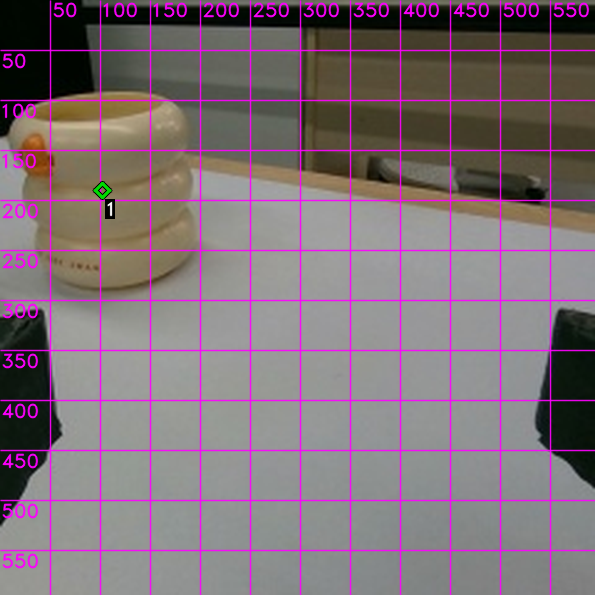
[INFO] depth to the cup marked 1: 11.7 in
